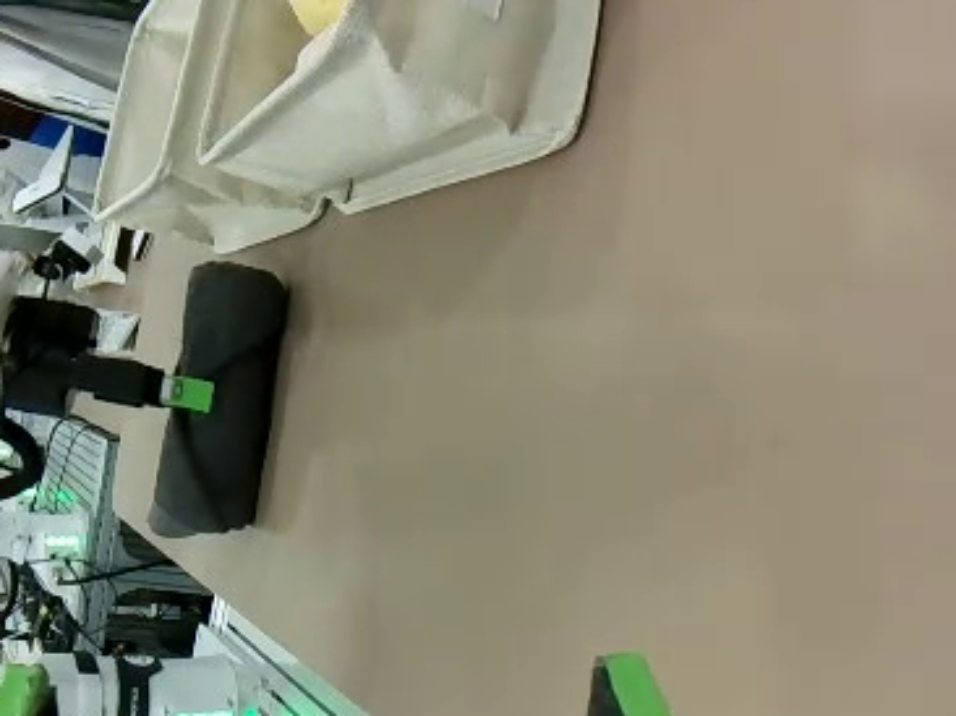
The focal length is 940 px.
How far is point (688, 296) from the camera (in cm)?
36.2
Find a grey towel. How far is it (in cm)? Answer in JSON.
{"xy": [223, 406], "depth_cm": 71.0}
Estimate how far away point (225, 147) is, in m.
0.569
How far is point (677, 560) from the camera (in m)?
0.348
